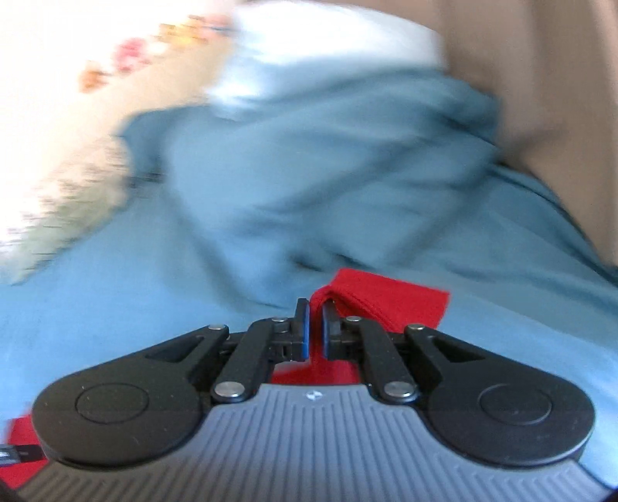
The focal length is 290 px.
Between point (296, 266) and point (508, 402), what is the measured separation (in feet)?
0.95

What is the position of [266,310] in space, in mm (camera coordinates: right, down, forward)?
(-54, 74, 326)

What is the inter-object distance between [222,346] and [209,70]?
154.4 centimetres

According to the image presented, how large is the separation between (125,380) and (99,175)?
147.1 centimetres

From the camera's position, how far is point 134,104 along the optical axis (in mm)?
1082

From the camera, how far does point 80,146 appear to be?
0.99 meters

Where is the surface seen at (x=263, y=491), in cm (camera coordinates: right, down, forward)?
(-0.8, 3.9, 3.3)

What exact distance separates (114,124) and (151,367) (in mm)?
1493

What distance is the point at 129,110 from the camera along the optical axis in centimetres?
107.7

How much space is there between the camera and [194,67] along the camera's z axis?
45.98 inches

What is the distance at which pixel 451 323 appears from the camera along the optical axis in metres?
0.24

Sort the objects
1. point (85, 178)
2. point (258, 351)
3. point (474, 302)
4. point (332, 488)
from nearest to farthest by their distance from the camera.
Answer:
1. point (332, 488)
2. point (258, 351)
3. point (474, 302)
4. point (85, 178)

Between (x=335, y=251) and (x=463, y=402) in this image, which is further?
(x=335, y=251)

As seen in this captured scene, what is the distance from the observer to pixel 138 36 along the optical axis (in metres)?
0.97

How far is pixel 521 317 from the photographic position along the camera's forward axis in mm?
214

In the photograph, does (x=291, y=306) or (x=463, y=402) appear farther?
(x=291, y=306)

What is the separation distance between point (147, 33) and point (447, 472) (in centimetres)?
172.8

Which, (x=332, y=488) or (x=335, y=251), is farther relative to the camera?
(x=335, y=251)

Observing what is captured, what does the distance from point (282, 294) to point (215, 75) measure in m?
1.38

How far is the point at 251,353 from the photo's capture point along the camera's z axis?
0.248 ft

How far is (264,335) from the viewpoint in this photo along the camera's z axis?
0.285 feet

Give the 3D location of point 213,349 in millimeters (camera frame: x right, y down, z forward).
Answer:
(-30, 31, 78)

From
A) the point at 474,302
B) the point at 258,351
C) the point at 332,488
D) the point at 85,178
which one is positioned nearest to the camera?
the point at 332,488
